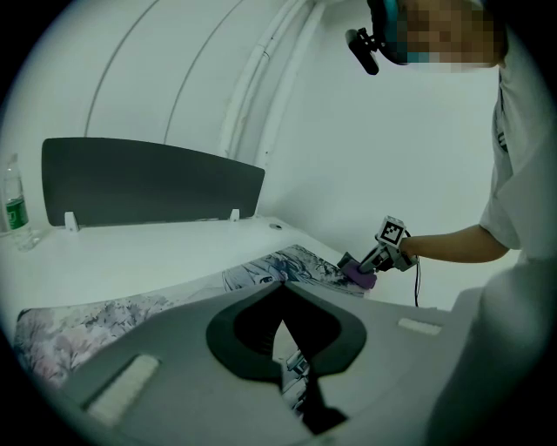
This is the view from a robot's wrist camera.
camera range to point 320,222: 67cm
point 292,143 distance to camera: 69cm
point 267,278 depth: 31cm
nearest pick (point 271,263, point 261,169): point 271,263
farther item, point 241,189 vs point 204,294: point 241,189
